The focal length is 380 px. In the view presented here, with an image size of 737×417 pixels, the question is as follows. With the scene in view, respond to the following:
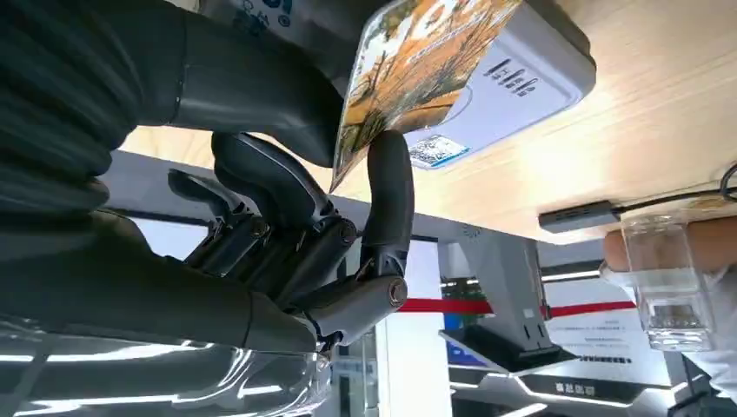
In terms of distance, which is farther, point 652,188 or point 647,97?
point 652,188

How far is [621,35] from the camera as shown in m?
0.138

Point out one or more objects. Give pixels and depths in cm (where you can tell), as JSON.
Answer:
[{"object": "yellow patterned card", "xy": [418, 61]}, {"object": "white sensor box", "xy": [531, 82], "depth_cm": 11.9}, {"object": "wooden table", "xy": [661, 104], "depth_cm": 18.5}]

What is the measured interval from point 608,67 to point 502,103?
0.202 ft

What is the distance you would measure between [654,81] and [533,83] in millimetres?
90

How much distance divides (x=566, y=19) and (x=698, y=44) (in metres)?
0.067

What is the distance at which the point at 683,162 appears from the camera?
0.249 m

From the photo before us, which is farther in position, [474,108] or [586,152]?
[586,152]

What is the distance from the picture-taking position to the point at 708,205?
332mm

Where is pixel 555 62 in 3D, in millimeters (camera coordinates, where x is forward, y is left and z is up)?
(113, -57, 45)

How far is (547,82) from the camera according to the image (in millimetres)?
119

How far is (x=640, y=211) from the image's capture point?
345 millimetres

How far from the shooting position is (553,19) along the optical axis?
4.50 inches

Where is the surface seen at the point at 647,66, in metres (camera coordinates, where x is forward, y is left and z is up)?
(0.156, -0.117, 0.061)

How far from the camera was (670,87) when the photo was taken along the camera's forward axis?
17.2cm

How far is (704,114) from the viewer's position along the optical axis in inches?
7.61

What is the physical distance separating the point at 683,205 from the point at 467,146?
0.295 meters
